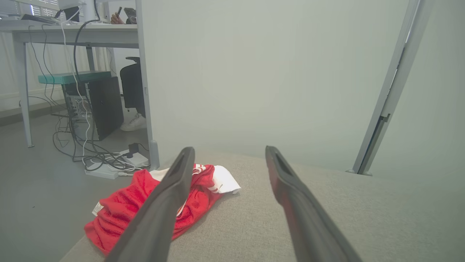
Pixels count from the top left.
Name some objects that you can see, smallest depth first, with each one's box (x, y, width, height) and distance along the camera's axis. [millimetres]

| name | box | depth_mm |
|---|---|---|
| red and white cloth | [84, 164, 156, 91] | 313 |
| white power strip | [85, 163, 33, 16] | 1036 |
| teal box | [38, 71, 74, 13] | 1055 |
| white power strip | [120, 150, 29, 17] | 1183 |
| black computer tower | [62, 77, 62, 63] | 1424 |
| white shoe | [120, 113, 27, 18] | 1799 |

